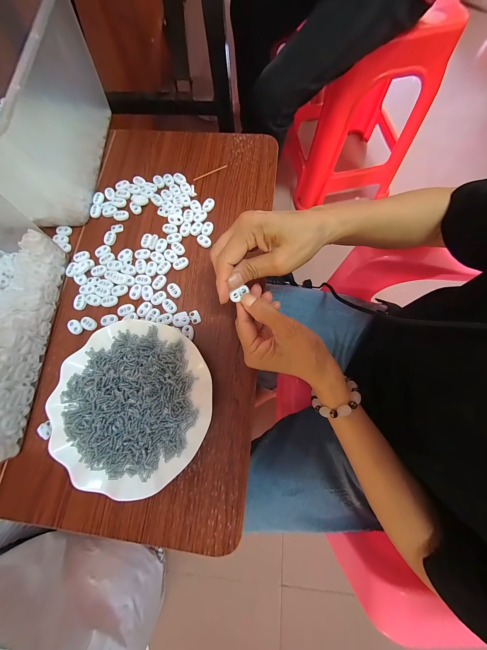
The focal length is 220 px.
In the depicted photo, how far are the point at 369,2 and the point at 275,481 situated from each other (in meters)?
0.89

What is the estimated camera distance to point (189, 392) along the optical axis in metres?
0.26

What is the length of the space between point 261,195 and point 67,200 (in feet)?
0.94

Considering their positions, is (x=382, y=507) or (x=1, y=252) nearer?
(x=382, y=507)

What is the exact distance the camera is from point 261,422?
1.566 feet

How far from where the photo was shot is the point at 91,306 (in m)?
0.31

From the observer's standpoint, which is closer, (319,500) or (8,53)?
(319,500)

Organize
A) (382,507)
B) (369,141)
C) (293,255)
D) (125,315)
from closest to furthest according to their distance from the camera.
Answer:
(293,255), (382,507), (125,315), (369,141)

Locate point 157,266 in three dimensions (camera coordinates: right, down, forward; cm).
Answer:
(-12.2, -8.3, 31.9)

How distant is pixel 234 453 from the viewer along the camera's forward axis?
0.856 feet

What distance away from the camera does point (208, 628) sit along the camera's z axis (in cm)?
48.8

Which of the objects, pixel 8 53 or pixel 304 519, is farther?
pixel 8 53

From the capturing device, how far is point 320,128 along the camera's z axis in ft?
2.35

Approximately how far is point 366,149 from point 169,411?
4.390ft

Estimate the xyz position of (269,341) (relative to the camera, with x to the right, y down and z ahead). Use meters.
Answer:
(0.027, 0.018, 0.236)

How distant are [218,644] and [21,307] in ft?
2.42

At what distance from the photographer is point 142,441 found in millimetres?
251

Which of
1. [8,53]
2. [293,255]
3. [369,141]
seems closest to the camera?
[293,255]

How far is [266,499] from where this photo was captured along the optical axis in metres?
0.35

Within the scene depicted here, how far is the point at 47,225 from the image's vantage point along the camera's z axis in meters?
0.34

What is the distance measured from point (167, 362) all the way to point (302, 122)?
3.949 ft

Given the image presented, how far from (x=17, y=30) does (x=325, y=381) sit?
28.23 inches

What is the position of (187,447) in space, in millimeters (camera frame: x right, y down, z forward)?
(-61, 133, 243)
